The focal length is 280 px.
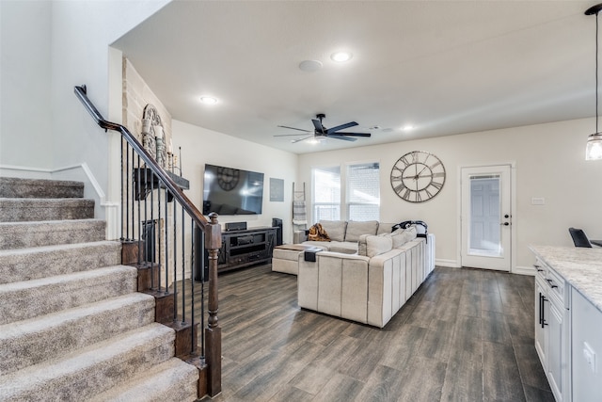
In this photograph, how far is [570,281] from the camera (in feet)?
4.43

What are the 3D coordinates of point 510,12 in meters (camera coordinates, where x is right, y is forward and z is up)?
(1.54, 2.08, 1.38)

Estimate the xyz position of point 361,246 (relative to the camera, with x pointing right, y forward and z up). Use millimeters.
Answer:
(647, 3027, -482)

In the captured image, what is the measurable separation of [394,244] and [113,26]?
3.56m

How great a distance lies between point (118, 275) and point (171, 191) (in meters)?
0.73

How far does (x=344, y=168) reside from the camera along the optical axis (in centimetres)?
692

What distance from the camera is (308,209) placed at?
746cm

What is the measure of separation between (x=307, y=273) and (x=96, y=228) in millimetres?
2094

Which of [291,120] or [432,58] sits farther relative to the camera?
[291,120]

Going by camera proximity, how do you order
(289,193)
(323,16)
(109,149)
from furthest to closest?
(289,193)
(109,149)
(323,16)

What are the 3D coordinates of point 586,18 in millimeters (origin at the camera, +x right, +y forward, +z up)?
(2173, 2160, 1389)

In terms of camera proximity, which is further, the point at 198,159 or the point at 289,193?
the point at 289,193

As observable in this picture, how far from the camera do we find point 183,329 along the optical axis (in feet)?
6.33

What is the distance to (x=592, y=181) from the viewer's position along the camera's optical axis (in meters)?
4.56

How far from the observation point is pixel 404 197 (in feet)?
20.0

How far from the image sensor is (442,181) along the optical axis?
5.70 m

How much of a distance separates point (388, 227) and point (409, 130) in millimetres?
1914

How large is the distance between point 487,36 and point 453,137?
11.7 feet

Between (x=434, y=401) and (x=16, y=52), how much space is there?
5016 mm

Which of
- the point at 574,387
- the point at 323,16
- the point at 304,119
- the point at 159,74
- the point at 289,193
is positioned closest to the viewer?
the point at 574,387

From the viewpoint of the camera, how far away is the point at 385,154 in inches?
250

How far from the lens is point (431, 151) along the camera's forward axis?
5.82 meters

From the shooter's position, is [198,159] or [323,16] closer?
[323,16]
